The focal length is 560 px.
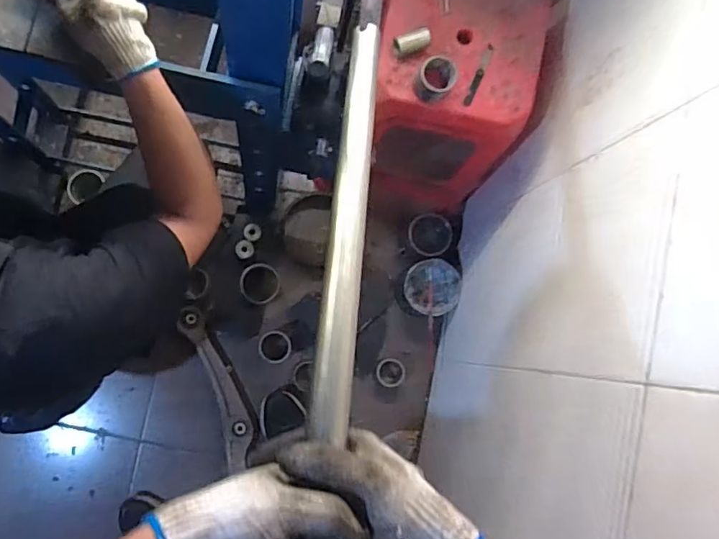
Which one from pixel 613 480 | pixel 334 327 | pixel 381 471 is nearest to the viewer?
pixel 381 471

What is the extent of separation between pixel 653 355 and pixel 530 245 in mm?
353

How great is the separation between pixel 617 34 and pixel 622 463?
0.59 meters

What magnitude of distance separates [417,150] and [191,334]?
0.64 meters

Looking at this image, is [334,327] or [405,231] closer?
[334,327]

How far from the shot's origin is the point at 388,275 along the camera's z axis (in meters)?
1.27

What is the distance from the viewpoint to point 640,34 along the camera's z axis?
0.81 m

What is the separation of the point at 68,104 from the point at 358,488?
3.754 ft

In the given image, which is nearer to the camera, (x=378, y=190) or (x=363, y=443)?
(x=363, y=443)

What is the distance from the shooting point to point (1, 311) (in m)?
0.53

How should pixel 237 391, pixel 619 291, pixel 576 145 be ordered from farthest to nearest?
pixel 237 391 > pixel 576 145 > pixel 619 291

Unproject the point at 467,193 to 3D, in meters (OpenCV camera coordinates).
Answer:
(0.232, -0.168, 1.314)

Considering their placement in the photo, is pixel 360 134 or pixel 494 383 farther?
pixel 494 383

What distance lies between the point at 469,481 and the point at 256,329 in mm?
542

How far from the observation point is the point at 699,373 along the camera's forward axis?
57.8 cm

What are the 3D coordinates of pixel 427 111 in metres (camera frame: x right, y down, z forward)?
(0.101, -0.250, 0.929)

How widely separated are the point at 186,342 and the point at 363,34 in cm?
79.3

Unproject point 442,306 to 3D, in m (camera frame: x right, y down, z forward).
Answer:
(0.170, 0.084, 1.251)

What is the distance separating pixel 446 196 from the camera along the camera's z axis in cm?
129.9

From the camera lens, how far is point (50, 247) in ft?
2.04

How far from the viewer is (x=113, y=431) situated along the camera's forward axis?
46.11 inches

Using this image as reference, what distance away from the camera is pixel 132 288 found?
60.1 cm

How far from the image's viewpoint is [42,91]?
3.753 feet
